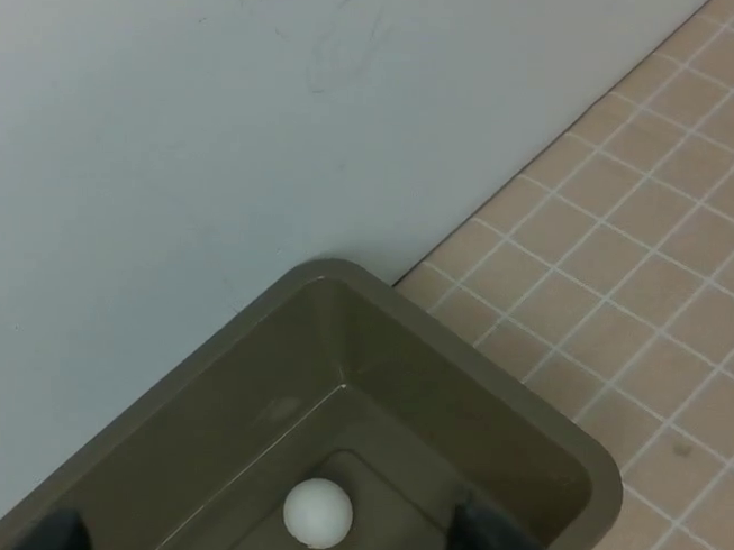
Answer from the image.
Check whether the width of the ball located at x=316, y=502 is under 2cm.
no
Tell me how far into the scene the ball located at x=316, y=502 sits, measured from the camera. Round it.
Seen from the camera, the ball located at x=316, y=502 lies at a depth of 56cm.
